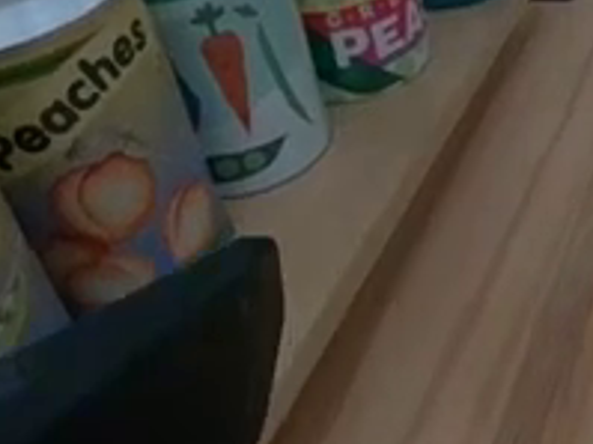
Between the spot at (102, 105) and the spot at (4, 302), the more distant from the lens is the spot at (102, 105).
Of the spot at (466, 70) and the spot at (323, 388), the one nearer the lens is the spot at (323, 388).
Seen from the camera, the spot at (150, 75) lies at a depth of 276 mm.
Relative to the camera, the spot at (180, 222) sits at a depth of 295 mm.
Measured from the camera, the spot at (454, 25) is 415 mm away.
